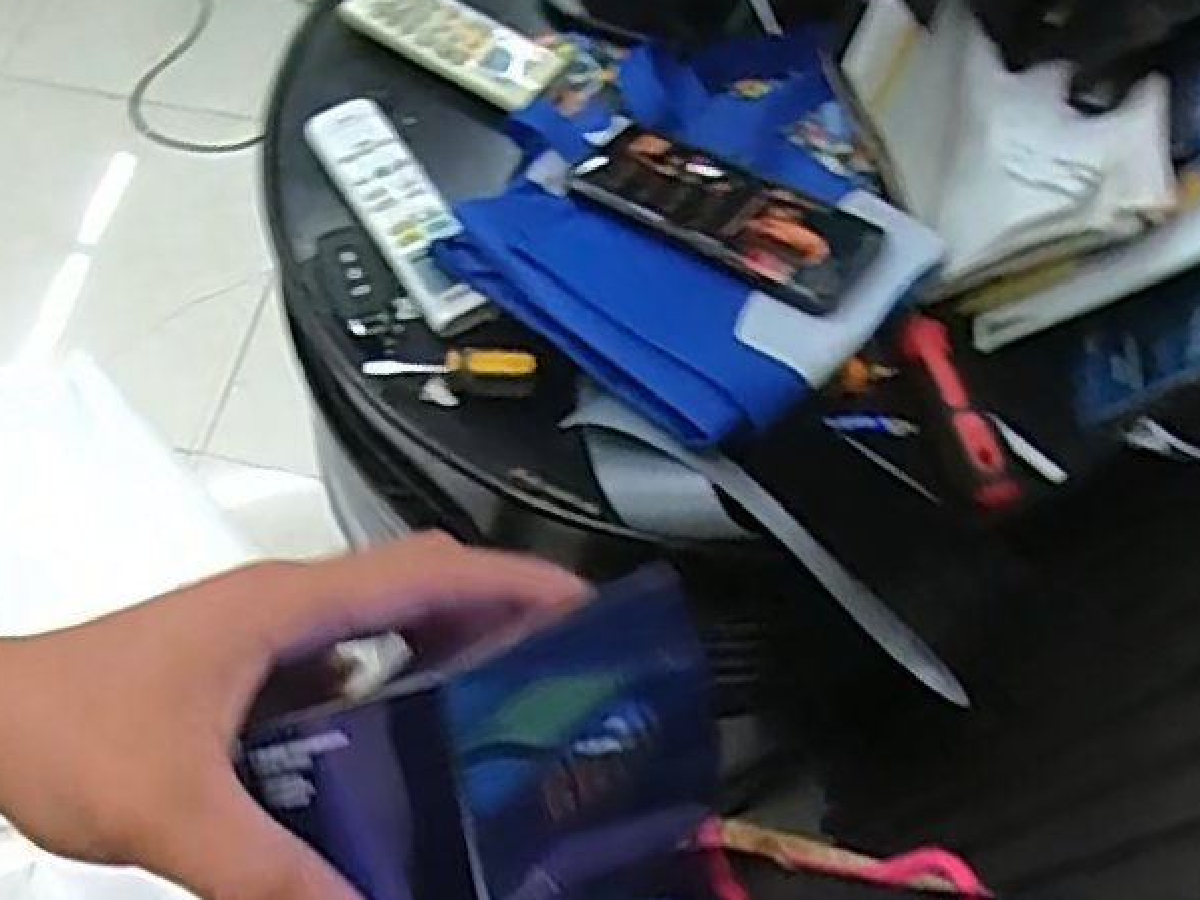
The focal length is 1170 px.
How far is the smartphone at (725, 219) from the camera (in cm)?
64.9
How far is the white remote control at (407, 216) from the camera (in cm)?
69.8
